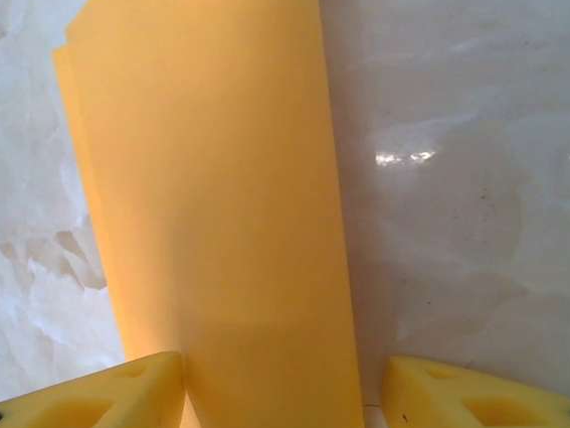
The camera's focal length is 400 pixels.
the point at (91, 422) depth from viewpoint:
71 mm
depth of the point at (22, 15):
118 mm
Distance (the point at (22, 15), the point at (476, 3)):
125 mm
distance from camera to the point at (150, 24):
96 mm
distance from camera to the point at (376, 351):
91 mm
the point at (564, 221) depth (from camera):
70 mm
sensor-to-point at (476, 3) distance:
70 mm
